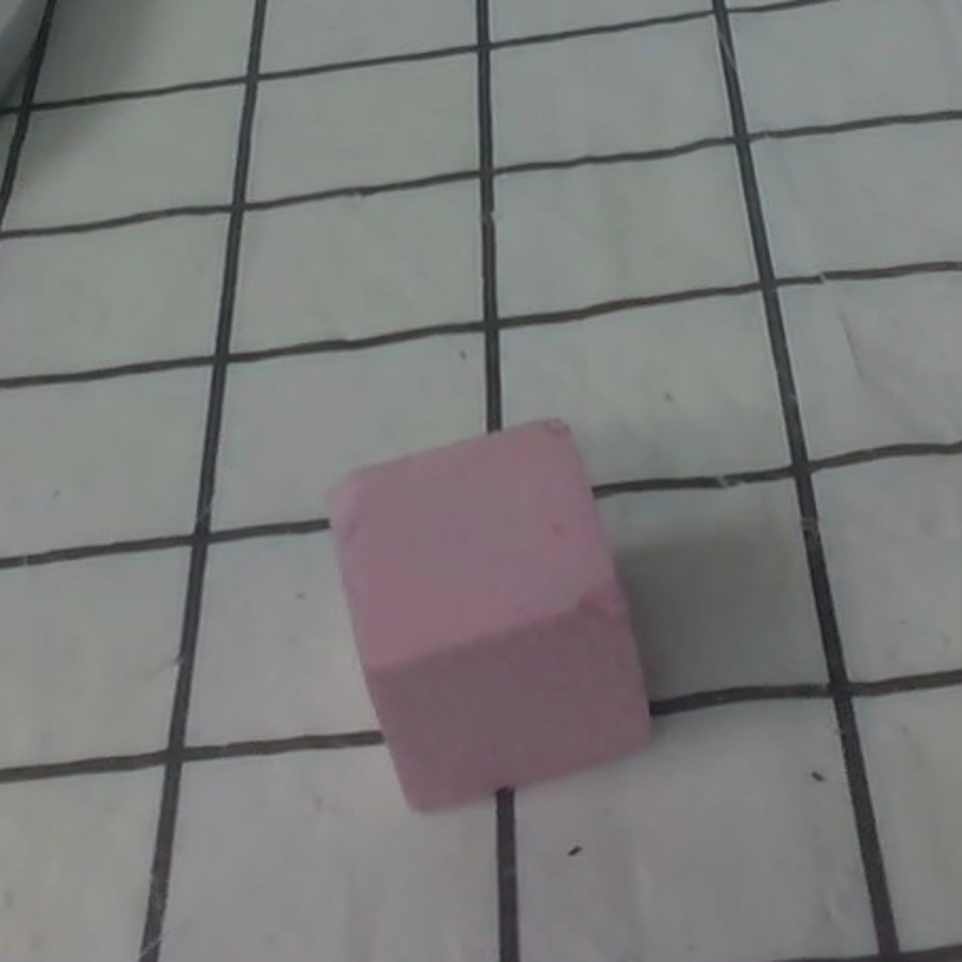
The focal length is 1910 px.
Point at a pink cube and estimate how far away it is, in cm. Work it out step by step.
Pixel: (485, 609)
Edge pixels: (442, 446), (535, 784)
Apparent size = √((535 − 442)² + (784 − 446)²) = 351 px
True size ≈ 4.8 cm
Depth = focal length × true size / apparent size = 1910 × 4.8 / 351 = 26.1 cm
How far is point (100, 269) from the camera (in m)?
0.358
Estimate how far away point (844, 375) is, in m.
0.310
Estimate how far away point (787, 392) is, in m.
0.310
